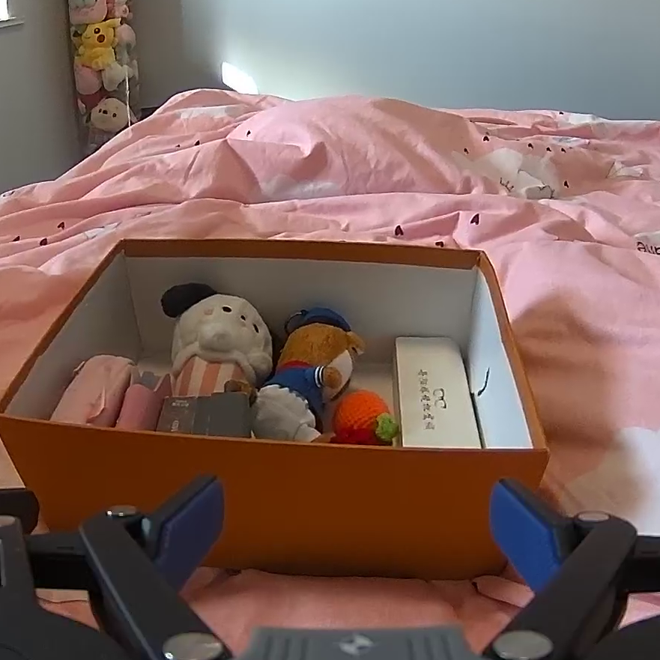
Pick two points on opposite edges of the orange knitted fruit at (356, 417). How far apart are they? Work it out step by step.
Real size ≈ 4.3 cm
Opposite edges: (332, 417), (392, 417)
Size in the image = 392 − 332 = 60 px
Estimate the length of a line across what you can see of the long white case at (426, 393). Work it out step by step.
Real size ≈ 5.7 cm
Opposite edges: (397, 397), (469, 389)
Size in the image = √((469 − 397)² + (397 − 389)²) = 72 px
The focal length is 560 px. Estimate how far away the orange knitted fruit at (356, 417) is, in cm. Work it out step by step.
Depth = focal length × real size / size in the image = 560 × 4.3 / 60 = 40.1 cm
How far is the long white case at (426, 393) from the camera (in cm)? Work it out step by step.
Depth = focal length × real size / size in the image = 560 × 5.7 / 72 = 44.3 cm
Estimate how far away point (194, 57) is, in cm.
180.8
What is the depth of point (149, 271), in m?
0.44
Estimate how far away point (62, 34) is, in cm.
160.5
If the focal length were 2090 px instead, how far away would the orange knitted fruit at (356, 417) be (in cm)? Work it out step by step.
Depth = focal length × real size / size in the image = 2090 × 4.3 / 60 = 149.8 cm
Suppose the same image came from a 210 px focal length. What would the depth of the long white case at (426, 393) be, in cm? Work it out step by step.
Depth = focal length × real size / size in the image = 210 × 5.7 / 72 = 16.6 cm
